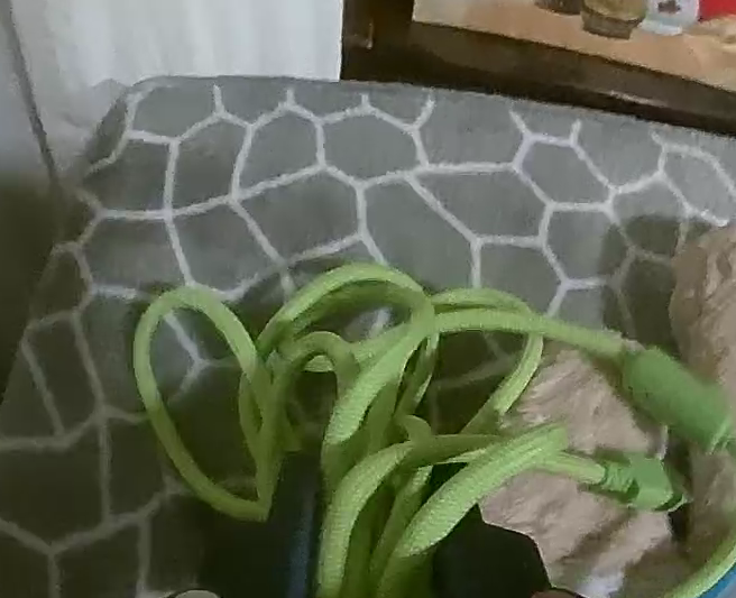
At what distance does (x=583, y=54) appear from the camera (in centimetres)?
55.7

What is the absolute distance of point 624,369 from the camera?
14.8cm

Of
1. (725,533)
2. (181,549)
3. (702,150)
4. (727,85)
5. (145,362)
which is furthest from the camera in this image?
(727,85)

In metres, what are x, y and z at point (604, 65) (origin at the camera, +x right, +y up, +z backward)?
(0.205, 0.204, -0.556)

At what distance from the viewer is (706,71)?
0.545 m

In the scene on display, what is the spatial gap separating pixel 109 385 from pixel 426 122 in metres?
0.135

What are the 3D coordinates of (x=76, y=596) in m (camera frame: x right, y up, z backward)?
(-0.071, -0.072, -0.147)

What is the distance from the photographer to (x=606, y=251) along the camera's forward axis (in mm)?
209

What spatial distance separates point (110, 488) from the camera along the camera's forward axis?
16.3cm

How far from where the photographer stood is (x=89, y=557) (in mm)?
153

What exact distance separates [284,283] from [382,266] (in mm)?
30

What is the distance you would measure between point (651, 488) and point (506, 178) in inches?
4.68

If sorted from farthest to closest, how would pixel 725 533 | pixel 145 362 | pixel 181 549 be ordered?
1. pixel 145 362
2. pixel 181 549
3. pixel 725 533

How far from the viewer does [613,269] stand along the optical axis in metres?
0.206

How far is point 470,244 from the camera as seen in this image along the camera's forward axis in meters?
0.208

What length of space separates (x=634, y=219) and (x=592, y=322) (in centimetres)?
4.5

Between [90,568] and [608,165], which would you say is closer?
[90,568]

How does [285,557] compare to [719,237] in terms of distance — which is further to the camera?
[719,237]

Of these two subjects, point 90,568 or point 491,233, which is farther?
point 491,233

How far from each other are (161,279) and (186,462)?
0.057 metres

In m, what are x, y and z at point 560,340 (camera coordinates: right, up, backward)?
(0.044, -0.009, -0.154)

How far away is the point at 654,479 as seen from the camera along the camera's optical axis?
0.136 m

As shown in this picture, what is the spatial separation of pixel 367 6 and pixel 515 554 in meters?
0.563
